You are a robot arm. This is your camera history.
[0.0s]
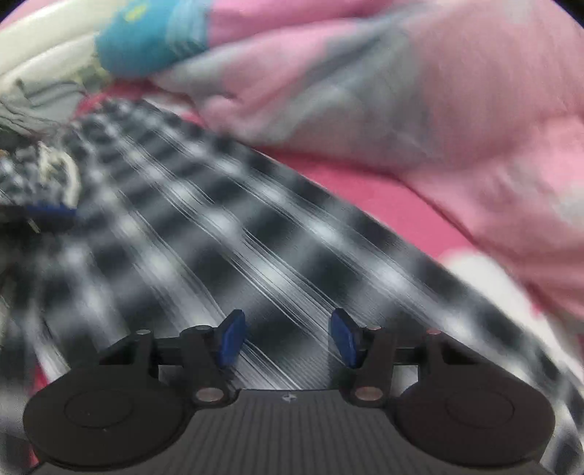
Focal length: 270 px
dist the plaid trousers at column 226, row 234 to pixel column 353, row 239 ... 86 millimeters
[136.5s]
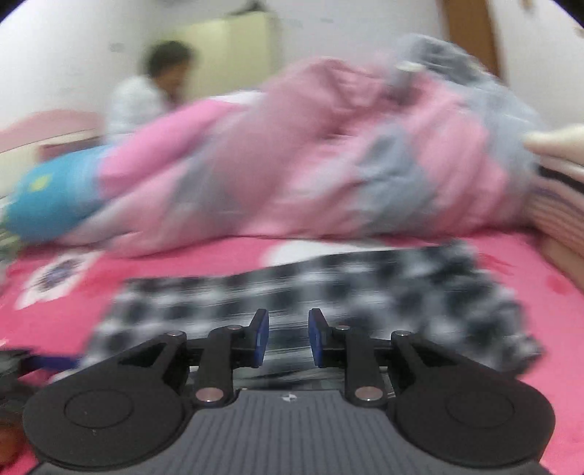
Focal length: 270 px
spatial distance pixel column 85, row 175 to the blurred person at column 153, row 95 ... 589 millimeters
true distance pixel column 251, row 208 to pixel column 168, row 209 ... 153 millimeters
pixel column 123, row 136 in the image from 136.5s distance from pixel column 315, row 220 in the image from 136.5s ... 827 millimeters
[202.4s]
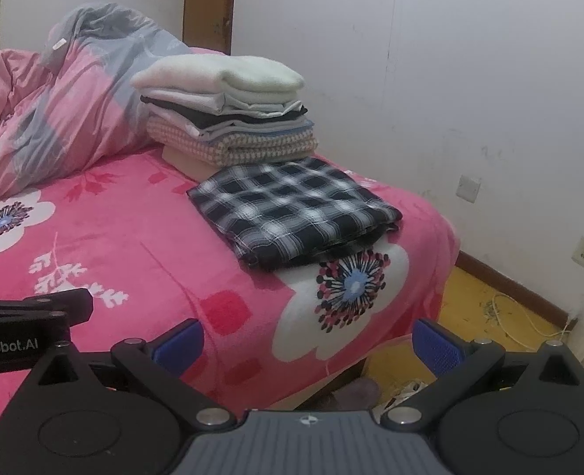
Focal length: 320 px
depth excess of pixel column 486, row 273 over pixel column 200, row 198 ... 625 millimeters
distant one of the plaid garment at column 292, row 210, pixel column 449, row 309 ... pixel column 449, row 309
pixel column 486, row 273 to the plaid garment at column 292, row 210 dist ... 1045 millimeters
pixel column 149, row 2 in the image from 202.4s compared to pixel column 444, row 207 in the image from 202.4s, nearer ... pixel column 444, row 207 in the image from 202.4s
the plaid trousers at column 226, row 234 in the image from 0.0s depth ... 185 millimeters
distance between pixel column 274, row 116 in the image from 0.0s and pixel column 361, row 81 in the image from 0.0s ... 83 millimeters
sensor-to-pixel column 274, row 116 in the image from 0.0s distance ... 220 millimeters
